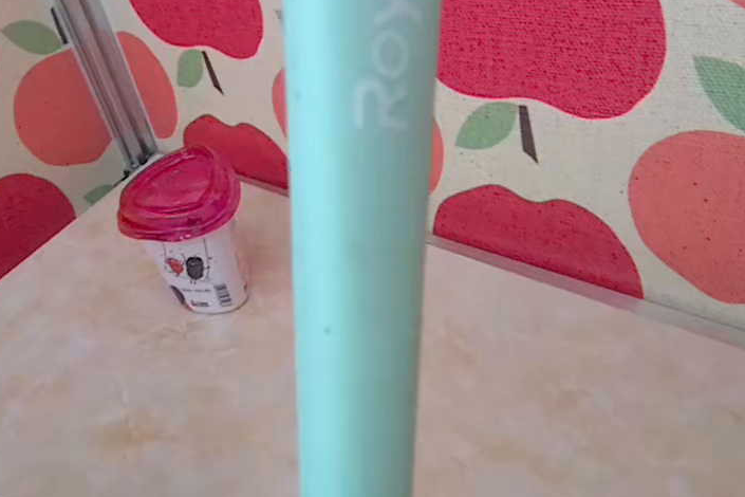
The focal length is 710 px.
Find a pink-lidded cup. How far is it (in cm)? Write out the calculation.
Position in the image: (182, 201)
Endpoints: (175, 152), (186, 306)
Size in the image = √((186 − 175)² + (306 − 152)²) = 154 px
True size ≈ 11.8 cm
Depth = focal length × true size ÷ size in the image = 710 × 11.8 ÷ 154 = 54.4 cm
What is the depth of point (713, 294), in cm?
50.9
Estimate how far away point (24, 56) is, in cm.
74.2
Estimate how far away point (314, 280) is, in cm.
6.1
